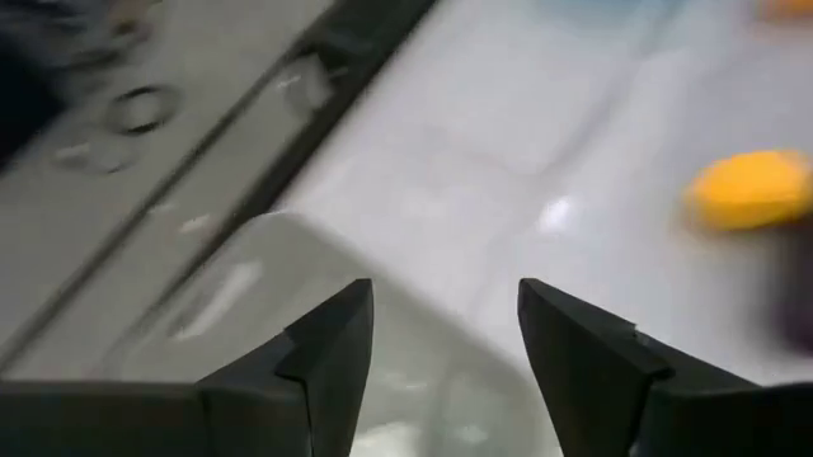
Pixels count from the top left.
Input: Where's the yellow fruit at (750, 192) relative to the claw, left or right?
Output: right
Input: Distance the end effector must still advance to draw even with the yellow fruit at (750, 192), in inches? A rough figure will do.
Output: 6
